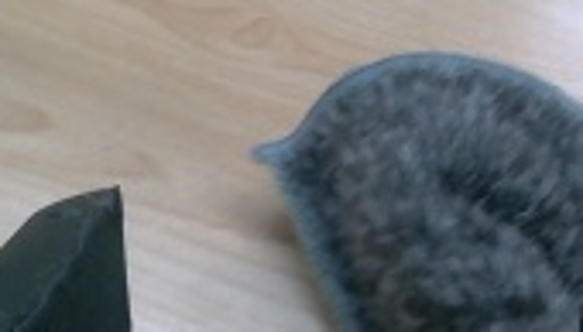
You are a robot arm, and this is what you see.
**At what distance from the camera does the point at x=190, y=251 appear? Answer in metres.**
0.194 meters

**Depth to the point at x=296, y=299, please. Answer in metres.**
0.186 meters

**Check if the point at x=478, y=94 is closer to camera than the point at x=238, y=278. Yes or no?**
yes

